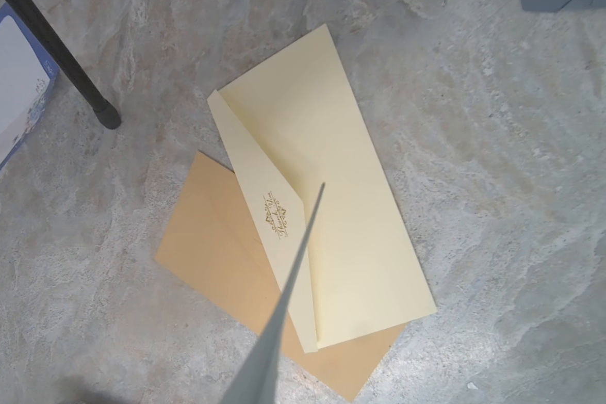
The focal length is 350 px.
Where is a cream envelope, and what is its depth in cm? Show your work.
Location: (288, 118)
Edges: (252, 218), (382, 167)
Apparent span = sqrt((382 - 252)**2 + (218 - 167)**2) = 140 px
Real span ~ 11.2 cm
Distance from the camera = focal length * real span / apparent span = 350 * 11.2 / 140 = 28.0 cm
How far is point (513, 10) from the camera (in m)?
0.23
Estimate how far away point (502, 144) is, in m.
0.24
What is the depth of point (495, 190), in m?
0.24
